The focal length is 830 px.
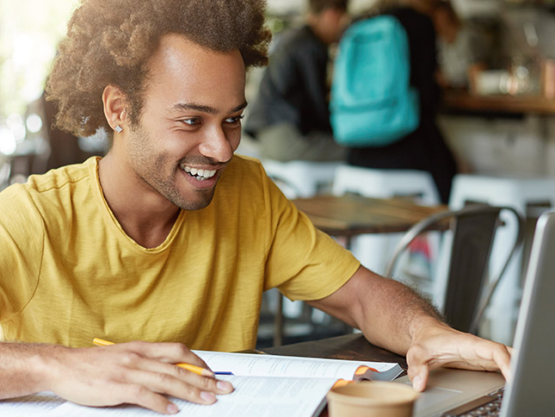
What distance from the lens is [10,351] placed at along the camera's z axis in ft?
3.40

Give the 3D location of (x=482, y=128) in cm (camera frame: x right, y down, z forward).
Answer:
(126, -49, 514)

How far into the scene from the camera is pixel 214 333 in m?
1.53

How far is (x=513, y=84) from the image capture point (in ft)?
16.3

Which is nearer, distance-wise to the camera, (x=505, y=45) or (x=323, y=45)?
(x=323, y=45)

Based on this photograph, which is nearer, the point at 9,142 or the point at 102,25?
the point at 102,25

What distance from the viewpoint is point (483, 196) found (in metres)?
3.72

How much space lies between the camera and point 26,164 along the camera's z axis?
5627mm

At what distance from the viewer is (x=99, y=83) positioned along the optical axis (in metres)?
1.43

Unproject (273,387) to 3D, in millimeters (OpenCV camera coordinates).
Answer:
(-5, 222, 1030)

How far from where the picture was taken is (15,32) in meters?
7.95

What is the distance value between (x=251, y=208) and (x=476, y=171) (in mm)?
3853

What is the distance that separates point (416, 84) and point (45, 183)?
9.02 ft

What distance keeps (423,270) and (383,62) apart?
1219mm

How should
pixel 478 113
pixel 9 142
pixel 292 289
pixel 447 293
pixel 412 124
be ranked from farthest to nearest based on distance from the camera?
pixel 9 142 → pixel 478 113 → pixel 412 124 → pixel 447 293 → pixel 292 289

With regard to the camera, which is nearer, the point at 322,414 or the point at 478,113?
the point at 322,414

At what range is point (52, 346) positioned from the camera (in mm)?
1049

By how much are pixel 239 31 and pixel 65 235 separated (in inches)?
17.7

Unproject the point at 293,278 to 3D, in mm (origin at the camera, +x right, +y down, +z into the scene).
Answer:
(31, 134, 1585)

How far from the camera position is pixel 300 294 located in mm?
1595

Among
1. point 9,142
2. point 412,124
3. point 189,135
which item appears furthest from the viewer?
point 9,142

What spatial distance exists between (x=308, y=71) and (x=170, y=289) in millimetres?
2986

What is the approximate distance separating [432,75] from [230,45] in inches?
104
